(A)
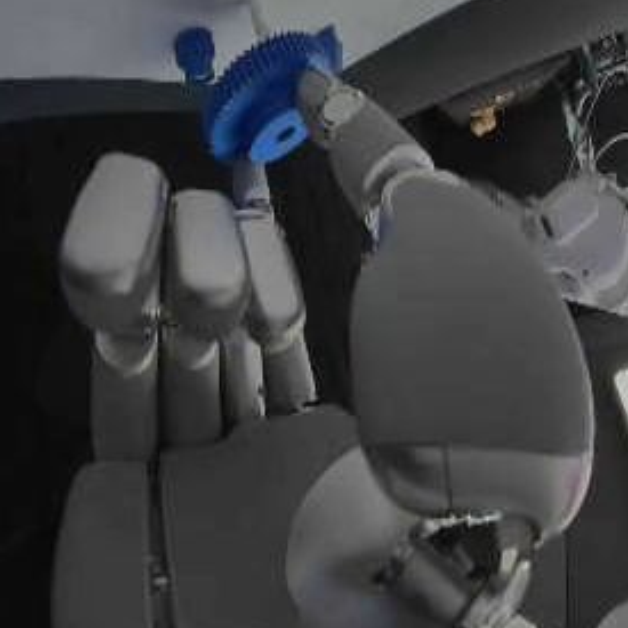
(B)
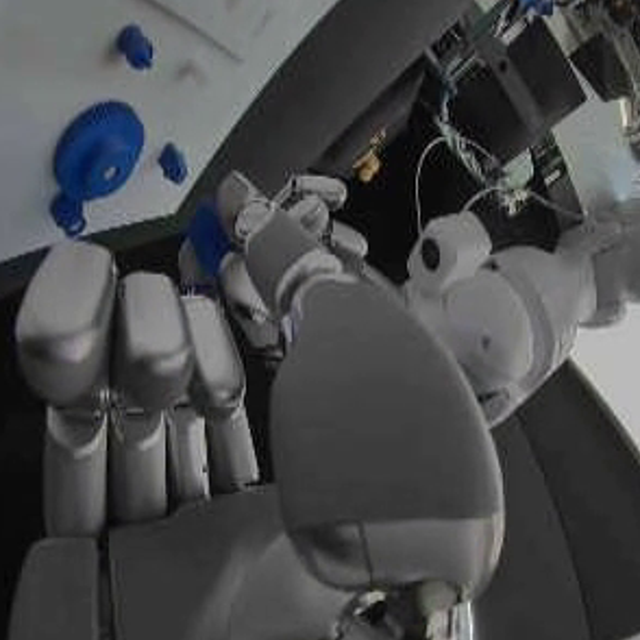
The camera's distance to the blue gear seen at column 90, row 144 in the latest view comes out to 11.5 cm.
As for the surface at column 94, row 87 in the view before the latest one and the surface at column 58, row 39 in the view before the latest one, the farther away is the surface at column 94, row 87 in the view before the latest one.
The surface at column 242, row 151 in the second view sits 32.8 cm from the camera.
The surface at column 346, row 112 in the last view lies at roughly 50.8 cm from the camera.
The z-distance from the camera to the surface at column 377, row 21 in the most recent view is 28.5 cm.
